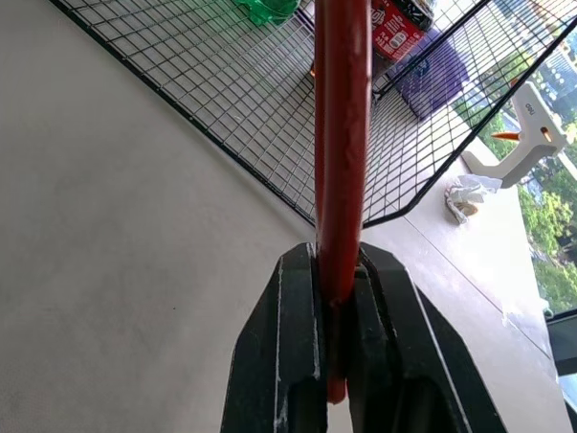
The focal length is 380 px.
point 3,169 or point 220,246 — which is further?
point 220,246

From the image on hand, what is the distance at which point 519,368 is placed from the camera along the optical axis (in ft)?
1.100

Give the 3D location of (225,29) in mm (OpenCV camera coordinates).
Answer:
(-49, -145, 292)

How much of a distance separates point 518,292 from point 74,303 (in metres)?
0.454

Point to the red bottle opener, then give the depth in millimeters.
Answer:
(342,125), 58 millimeters

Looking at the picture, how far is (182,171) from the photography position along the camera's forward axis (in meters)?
0.198

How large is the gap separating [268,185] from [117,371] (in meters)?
0.132

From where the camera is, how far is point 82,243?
147mm

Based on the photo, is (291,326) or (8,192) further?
(8,192)

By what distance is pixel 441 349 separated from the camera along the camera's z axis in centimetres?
6.1

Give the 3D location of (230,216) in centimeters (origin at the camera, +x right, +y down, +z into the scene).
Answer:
(-3.1, 0.0, 20.3)

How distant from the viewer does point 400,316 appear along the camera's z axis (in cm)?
6.4

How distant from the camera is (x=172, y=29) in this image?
0.805 feet

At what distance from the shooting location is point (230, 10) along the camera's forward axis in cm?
31.2

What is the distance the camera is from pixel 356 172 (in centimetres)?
6.0

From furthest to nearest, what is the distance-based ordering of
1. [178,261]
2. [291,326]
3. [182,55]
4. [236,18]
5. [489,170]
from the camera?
[489,170] > [236,18] > [182,55] > [178,261] > [291,326]

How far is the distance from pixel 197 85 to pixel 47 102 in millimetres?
90

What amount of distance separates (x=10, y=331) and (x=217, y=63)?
204 millimetres
